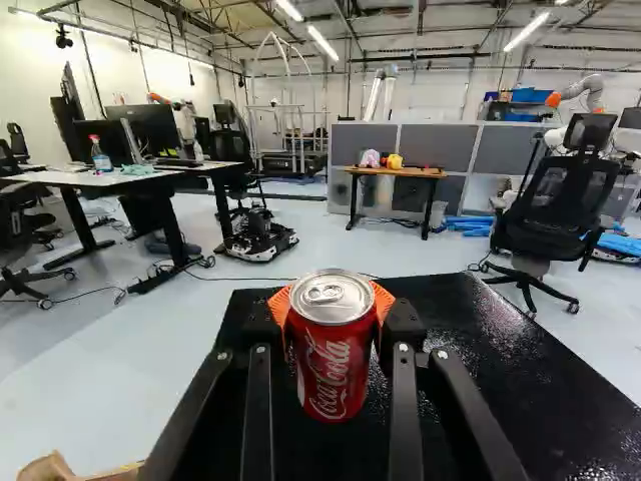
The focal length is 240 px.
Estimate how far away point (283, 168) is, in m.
5.484
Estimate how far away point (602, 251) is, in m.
2.252
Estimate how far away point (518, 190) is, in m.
2.012
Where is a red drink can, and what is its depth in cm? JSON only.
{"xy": [333, 310], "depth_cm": 15.1}
